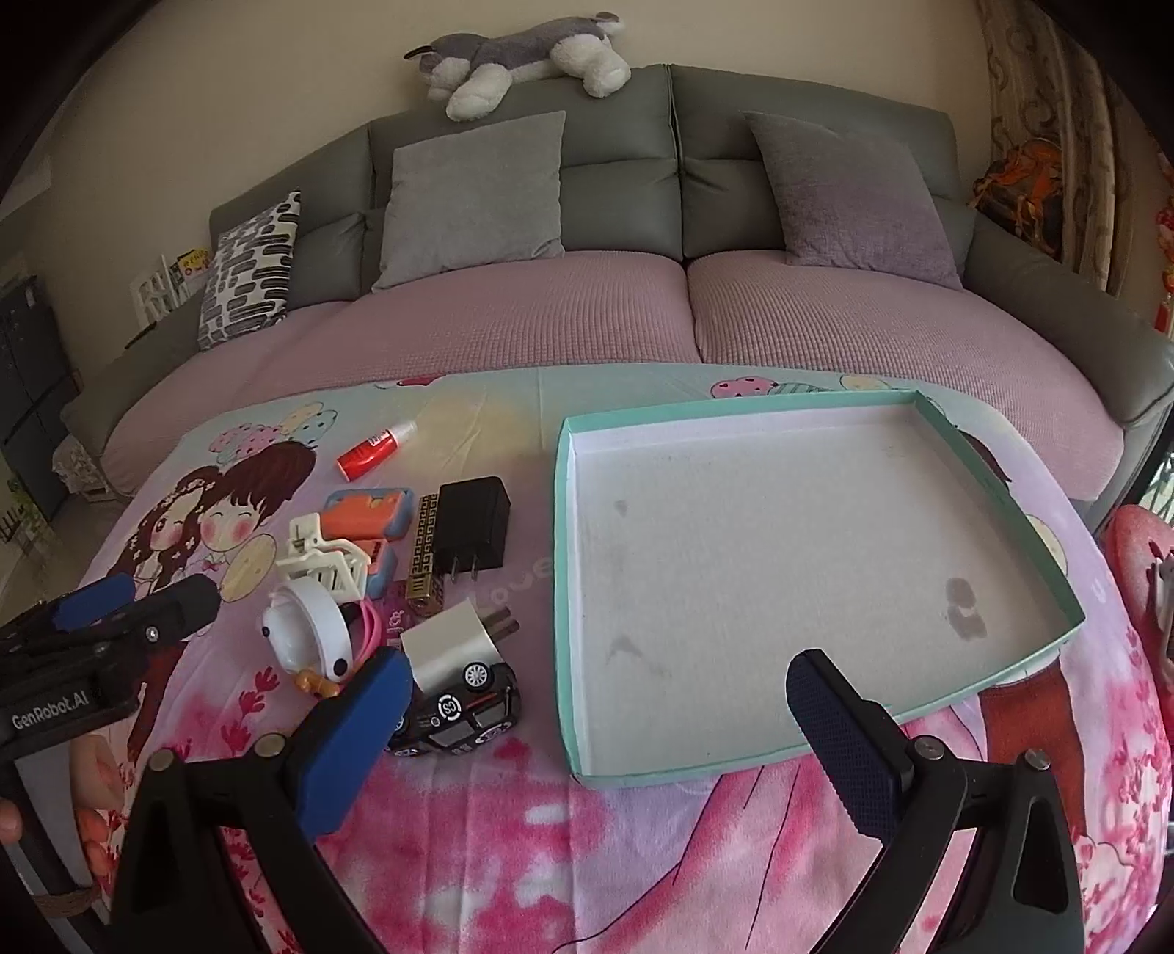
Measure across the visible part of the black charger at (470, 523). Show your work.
Real size ≈ 5.7 cm
Edge pixels: (465, 571), (476, 478)
Size in the image = √((476 - 465)² + (571 - 478)²) = 94 px
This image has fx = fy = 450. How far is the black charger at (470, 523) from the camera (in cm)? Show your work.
Distance = focal length · real size / size in the image = 450 · 5.7 / 94 = 27.3 cm
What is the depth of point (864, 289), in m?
0.55
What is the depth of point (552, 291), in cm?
59.7
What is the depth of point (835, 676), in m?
0.09
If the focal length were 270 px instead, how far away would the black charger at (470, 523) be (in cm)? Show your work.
Distance = focal length · real size / size in the image = 270 · 5.7 / 94 = 16.4 cm
